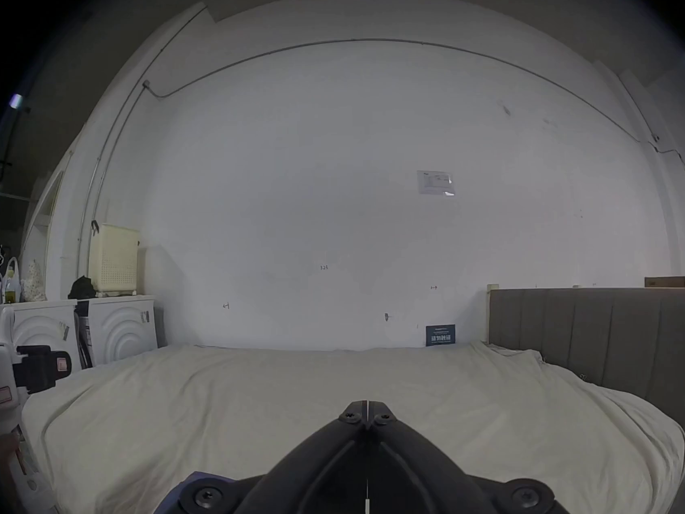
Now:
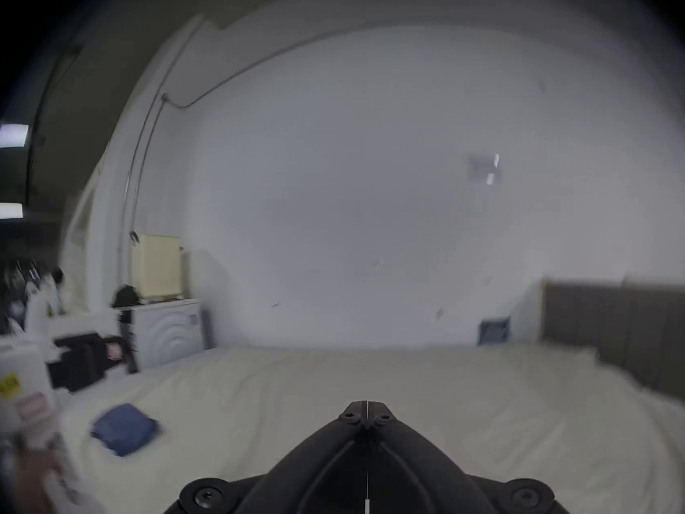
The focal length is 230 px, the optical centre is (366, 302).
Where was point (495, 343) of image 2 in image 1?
[443, 345]
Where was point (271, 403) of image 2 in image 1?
[216, 397]
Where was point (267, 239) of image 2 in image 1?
[223, 239]
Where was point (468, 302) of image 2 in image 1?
[415, 308]
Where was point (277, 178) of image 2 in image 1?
[238, 179]
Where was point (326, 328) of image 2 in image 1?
[274, 329]
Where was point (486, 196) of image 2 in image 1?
[437, 208]
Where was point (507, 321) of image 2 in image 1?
[453, 327]
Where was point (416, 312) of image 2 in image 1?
[363, 316]
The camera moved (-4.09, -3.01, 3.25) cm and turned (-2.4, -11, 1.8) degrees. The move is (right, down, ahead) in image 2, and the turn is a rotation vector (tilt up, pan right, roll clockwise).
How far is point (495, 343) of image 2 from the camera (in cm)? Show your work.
Match in image 1: (443, 345)
Lens distortion: too large to triangulate
Estimated depth: about 112.4 cm
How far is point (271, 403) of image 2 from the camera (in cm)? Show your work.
Match in image 1: (216, 397)
Lens distortion: too large to triangulate
Estimated depth: about 62.5 cm
